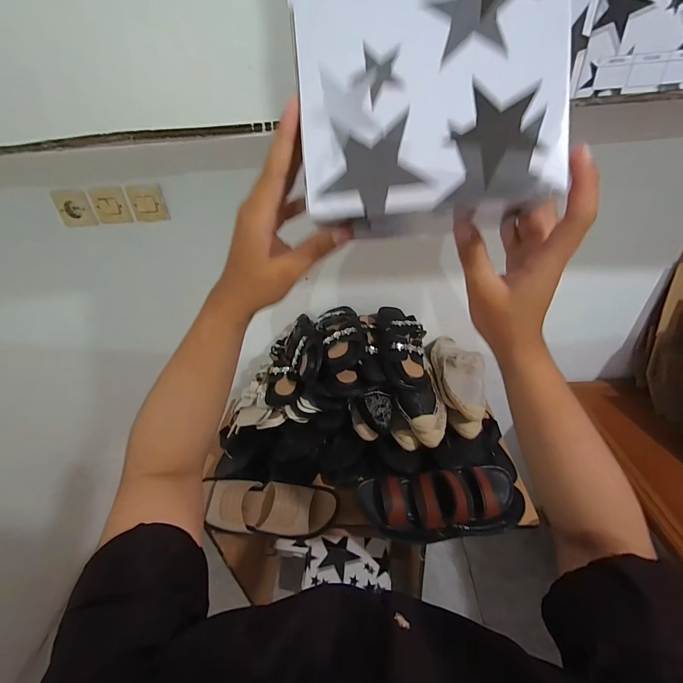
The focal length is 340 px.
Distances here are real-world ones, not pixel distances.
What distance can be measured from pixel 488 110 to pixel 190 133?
1.225ft

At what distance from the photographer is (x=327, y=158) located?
0.639 ft

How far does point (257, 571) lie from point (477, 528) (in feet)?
2.524

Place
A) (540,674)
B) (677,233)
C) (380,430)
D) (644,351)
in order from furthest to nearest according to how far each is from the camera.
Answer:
(644,351) → (677,233) → (380,430) → (540,674)

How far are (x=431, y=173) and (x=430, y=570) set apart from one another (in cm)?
142.0

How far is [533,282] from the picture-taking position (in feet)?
0.763

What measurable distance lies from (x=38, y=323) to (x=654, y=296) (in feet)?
5.674

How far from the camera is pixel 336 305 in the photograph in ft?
3.011

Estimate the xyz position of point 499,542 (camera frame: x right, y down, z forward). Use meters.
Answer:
(0.597, 0.760, 1.275)

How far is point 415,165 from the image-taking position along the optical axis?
191 mm

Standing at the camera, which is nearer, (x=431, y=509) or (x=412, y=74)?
(x=412, y=74)

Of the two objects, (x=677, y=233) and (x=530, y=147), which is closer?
(x=530, y=147)

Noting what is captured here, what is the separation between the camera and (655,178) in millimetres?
833

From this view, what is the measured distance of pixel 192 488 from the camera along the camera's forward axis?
323 millimetres

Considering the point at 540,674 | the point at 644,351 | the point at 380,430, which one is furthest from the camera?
the point at 644,351

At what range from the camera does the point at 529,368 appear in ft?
0.870

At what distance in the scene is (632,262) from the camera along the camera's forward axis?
921mm

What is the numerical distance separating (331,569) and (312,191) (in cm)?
119.0

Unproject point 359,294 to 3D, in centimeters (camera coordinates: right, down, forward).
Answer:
(4.8, -12.8, 91.4)

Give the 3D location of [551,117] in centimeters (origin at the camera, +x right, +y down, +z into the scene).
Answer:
(11.2, -11.9, 17.9)

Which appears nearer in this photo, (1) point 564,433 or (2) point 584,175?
(2) point 584,175

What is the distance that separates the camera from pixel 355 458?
0.826 metres

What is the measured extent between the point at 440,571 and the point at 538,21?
1473mm
